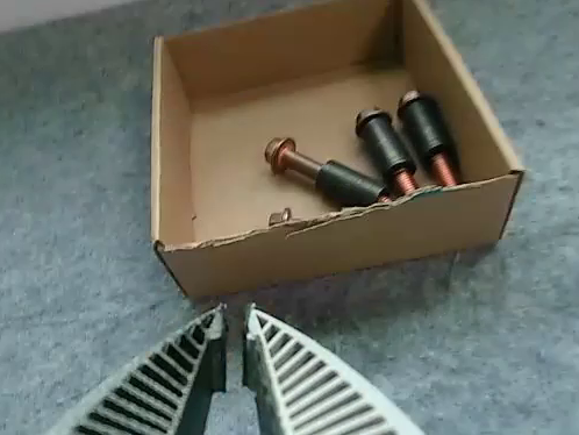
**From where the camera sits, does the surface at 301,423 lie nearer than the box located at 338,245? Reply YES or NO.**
YES

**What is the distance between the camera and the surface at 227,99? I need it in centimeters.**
About 34.1 centimeters from the camera.

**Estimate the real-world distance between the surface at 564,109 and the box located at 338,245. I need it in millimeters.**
Close to 155 millimeters.

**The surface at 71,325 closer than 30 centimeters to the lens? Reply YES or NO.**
YES

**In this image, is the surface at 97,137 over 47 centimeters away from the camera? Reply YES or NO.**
NO

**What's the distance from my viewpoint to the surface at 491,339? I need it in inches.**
The depth is 8.7 inches.

